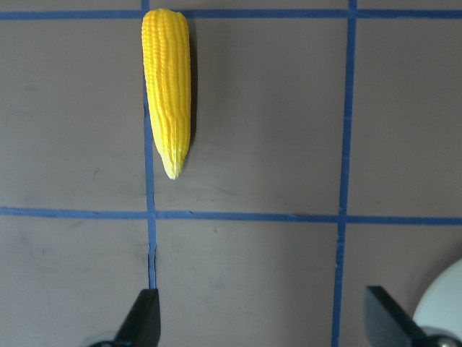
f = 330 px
For the TCP to reach the corn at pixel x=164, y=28, what translation is needed in the TCP frame? [inches]
Answer: Left by 3.3in / up by 7.4in / forward by 8.2in
